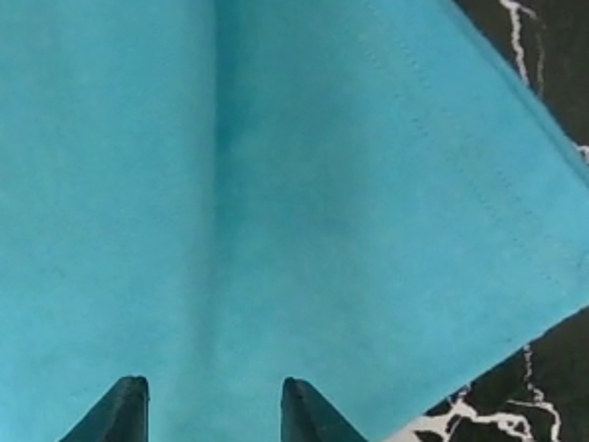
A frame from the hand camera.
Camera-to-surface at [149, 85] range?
Roughly 17.5 cm.
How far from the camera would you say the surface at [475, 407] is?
Roughly 20.8 cm.
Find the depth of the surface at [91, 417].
Roughly 11.8 cm.
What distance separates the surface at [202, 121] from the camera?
Roughly 17.8 cm.
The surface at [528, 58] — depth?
Roughly 18.3 cm.
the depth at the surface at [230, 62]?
Roughly 17.5 cm.
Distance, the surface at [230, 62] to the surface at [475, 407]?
Roughly 11.0 cm.
